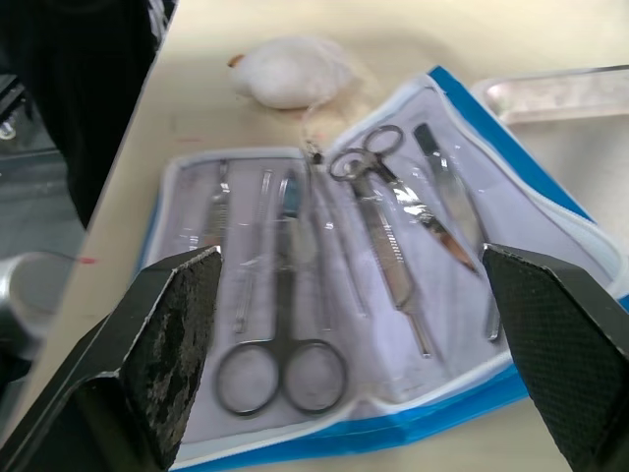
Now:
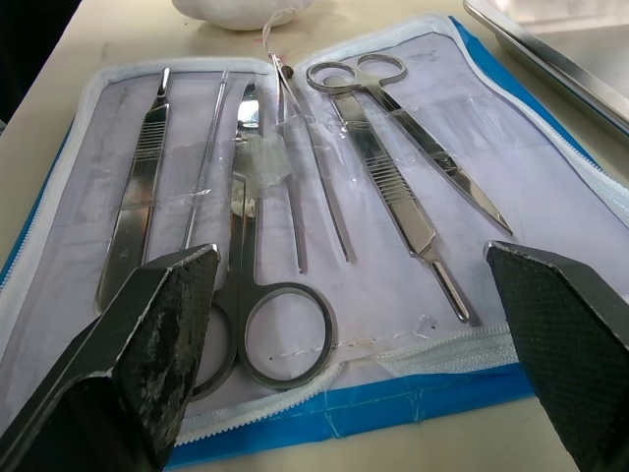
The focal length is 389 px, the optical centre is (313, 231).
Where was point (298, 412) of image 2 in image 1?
[326, 434]
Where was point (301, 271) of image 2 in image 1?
[327, 331]
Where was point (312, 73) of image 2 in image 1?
[339, 159]
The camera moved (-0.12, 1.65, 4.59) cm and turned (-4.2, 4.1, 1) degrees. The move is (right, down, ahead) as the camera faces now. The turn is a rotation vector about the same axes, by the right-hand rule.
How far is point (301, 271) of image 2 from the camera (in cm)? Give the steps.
In image 1: (327, 331)
Lens distortion: small
With the camera's turn undone = (327, 331) rotated by (4.2, -4.1, -1) degrees = (301, 301)
Shift in y = 301 - 271 = 30 px
Pixels from centre = 301 - 231 = 70 px
Depth = (focal length * move down - pixels from centre * move ahead) / shift = (389 * 1.65 - 70 * 4.59) / 30 = (641.85 - 321.3) / 30 = 320.55 / 30 = 10.7 cm
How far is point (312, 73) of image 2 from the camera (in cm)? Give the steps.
In image 1: (339, 159)
Lens distortion: small
With the camera's turn undone = (339, 159) rotated by (4.2, -4.1, -1) degrees = (310, 129)
Shift in y = 129 - 73 = 56 px
Pixels from centre = 129 - 231 = -102 px
Depth = (focal length * move down - pixels from centre * move ahead) / shift = (389 * 1.65 - (-102) * 4.59) / 56 = (641.85 - (-468.18)) / 56 = 1110.03 / 56 = 19.8 cm
